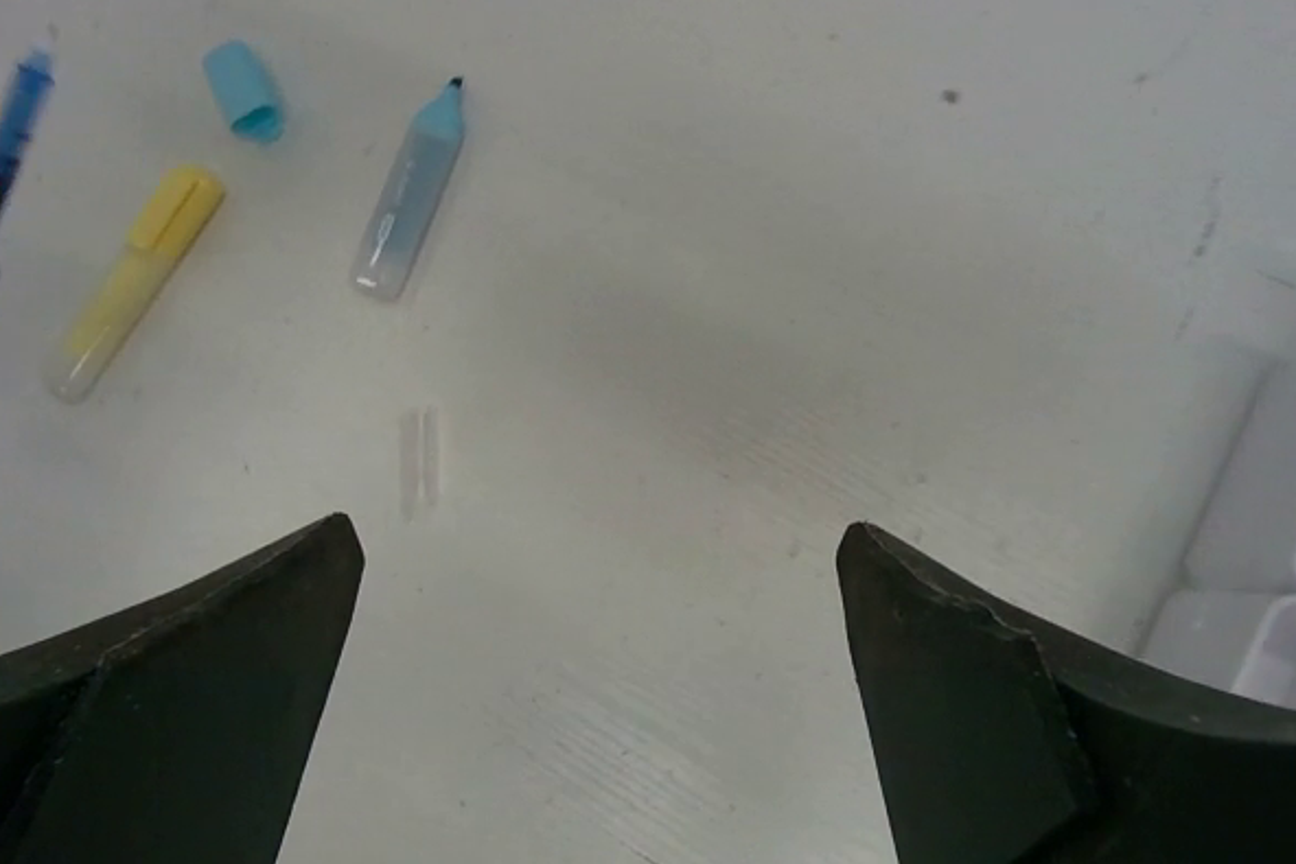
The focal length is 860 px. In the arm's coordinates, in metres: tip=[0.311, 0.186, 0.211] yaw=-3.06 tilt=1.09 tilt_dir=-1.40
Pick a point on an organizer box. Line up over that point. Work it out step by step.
Organizer box: at (1275, 563)
Spot straight below the gripper: (695, 581)
Offset right in the image ≈ 0.176 m
Offset up in the image ≈ 0.003 m
Image right, in the arm's axes = (cos(yaw), sin(yaw)) = (cos(-3.06), sin(-3.06)) = (-0.997, -0.082)
Image up, in the arm's axes = (-sin(yaw), cos(yaw)) = (0.082, -0.997)
Move = offset right × image right + offset up × image up = 0.176 × (-0.997, -0.082) + 0.003 × (0.082, -0.997) = (-0.175, -0.017) m
Target = tip + move = (0.311, 0.186) + (-0.175, -0.017) = (0.136, 0.169) m
Distance to move = √((-0.175)² + (-0.017)²) = 0.176 m
Lined up to begin with (within 0.02 m)? 0.176 ≥ 0.02, so no
